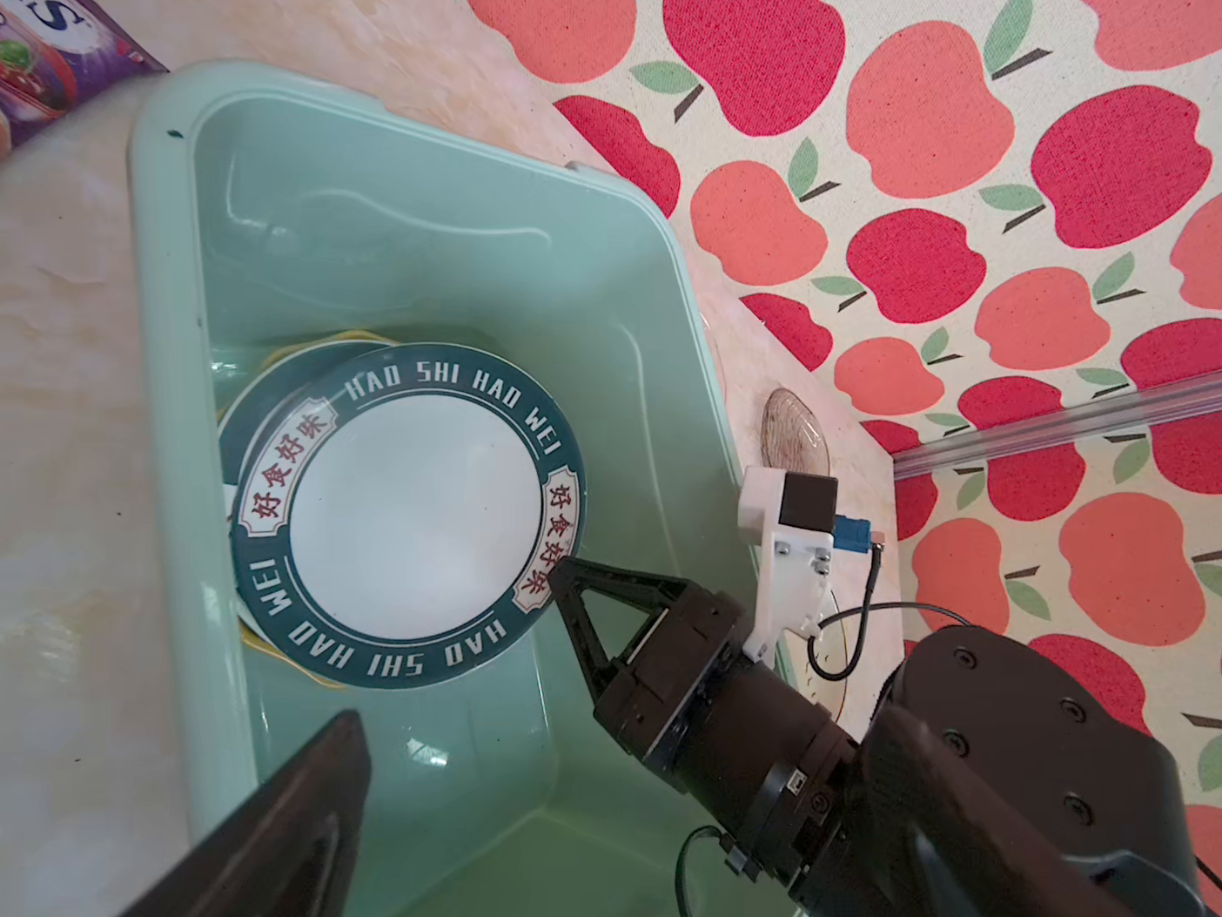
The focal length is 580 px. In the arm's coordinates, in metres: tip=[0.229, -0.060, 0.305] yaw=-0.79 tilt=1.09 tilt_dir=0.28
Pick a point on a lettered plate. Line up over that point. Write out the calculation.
Lettered plate: at (413, 514)
Going straight down, the gripper lands at: (215, 706)
Gap right in the image ≈ 0.036 m
Gap up in the image ≈ 0.074 m
Image right, in the arm's axes = (cos(yaw), sin(yaw)) = (cos(-0.79), sin(-0.79)) = (0.704, -0.710)
Image up, in the arm's axes = (-sin(yaw), cos(yaw)) = (0.710, 0.704)
Move = gap right × image right + gap up × image up = 0.036 × (0.704, -0.710) + 0.074 × (0.710, 0.704) = (0.078, 0.027) m
Goal = tip + move = (0.229, -0.060) + (0.078, 0.027) = (0.307, -0.033) m
Length of the move = √(0.078² + 0.027²) = 0.083 m
Lined up before the move (within 0.02 m)? 0.083 ≥ 0.02, so no
